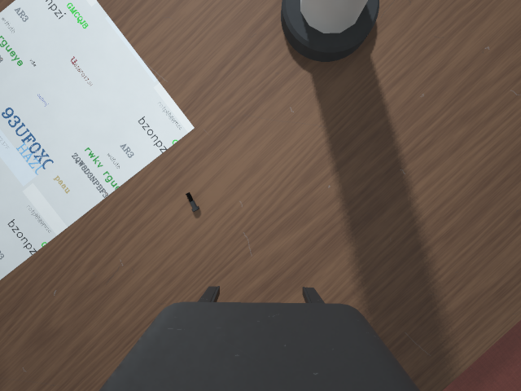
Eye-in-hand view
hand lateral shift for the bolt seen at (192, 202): left: 6.9 cm
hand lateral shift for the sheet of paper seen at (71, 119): left: 19.3 cm
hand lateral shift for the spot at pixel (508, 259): right: 25.0 cm
